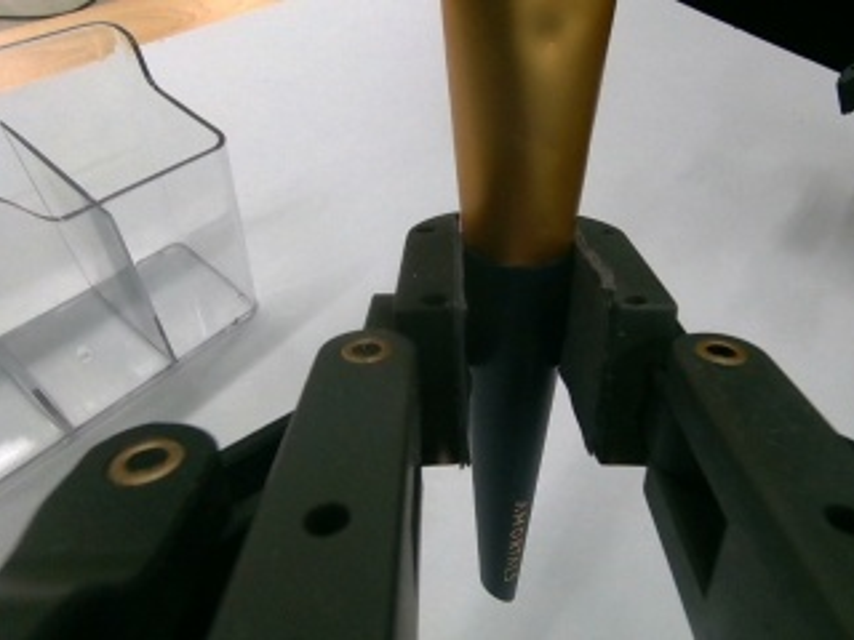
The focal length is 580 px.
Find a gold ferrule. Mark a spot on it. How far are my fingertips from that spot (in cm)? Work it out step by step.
Where the fingertips would meet: pixel (503, 295), depth: about 10.8 cm
Gold ferrule: pixel (527, 46), depth: about 7.5 cm
Forward = object depth - fingertip depth = 7.5 - 10.8 = -3.3 cm
Right of the fingertips: about 0.2 cm
Down from the fingertips: about -3.1 cm
Straight-line distance = sqrt(forward^2 + right^2 + down^2) = sqrt((-3.3)^2 + 0.2^2 + (-3.1)^2) = 4.5 cm
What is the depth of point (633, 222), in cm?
32.7
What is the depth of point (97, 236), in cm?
16.5
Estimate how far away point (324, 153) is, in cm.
32.5
